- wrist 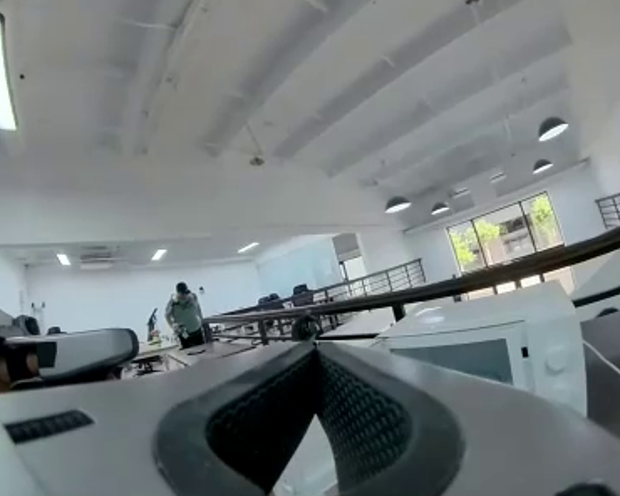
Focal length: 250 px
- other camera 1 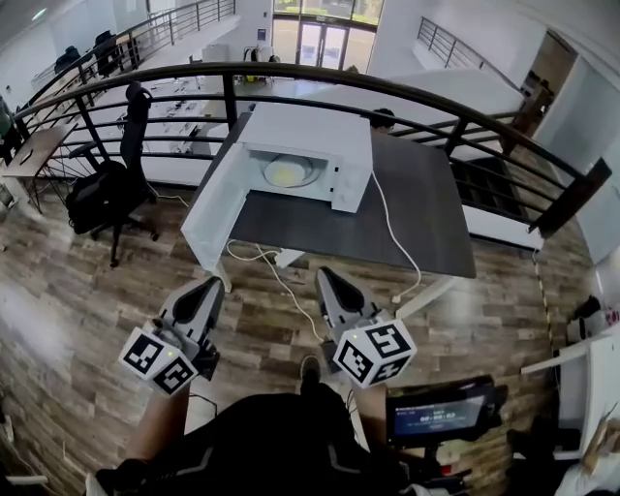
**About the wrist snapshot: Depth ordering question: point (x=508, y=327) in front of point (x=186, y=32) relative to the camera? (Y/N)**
Y

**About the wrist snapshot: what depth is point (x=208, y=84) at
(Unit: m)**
2.72 meters

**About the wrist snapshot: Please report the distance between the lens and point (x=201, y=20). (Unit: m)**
1.64 meters

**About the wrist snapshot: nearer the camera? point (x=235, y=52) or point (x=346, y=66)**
Point (x=235, y=52)

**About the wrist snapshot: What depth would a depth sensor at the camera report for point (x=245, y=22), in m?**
1.99 meters

